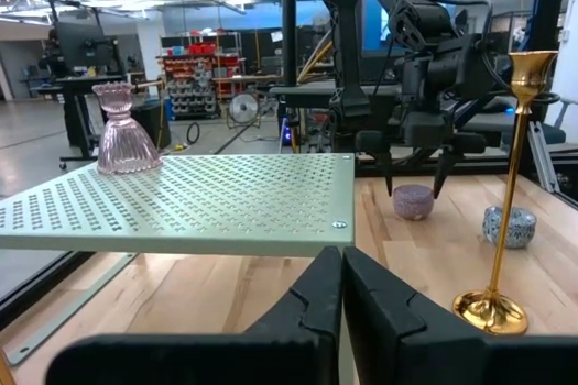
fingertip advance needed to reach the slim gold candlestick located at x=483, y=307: 0.183 m
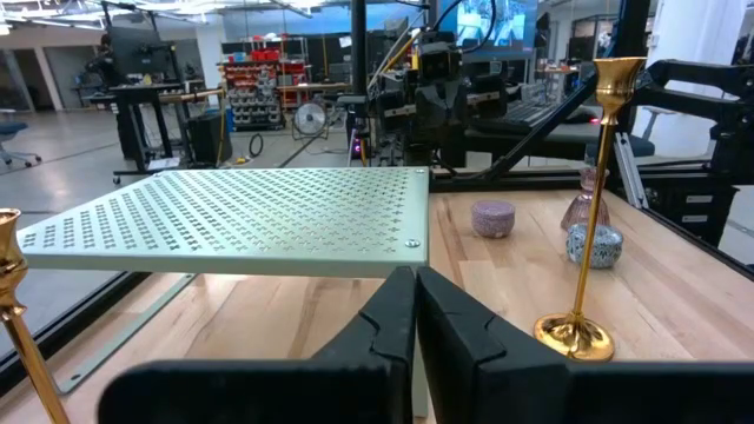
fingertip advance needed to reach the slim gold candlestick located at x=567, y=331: 0.184 m
